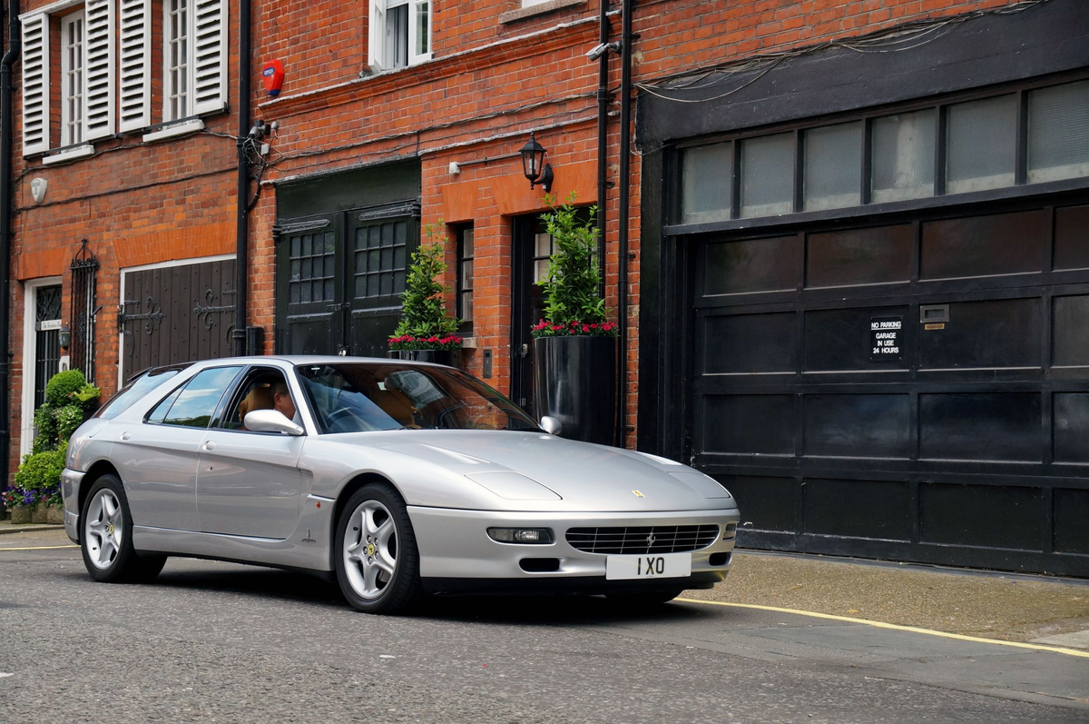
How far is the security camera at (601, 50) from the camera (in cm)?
1204.7
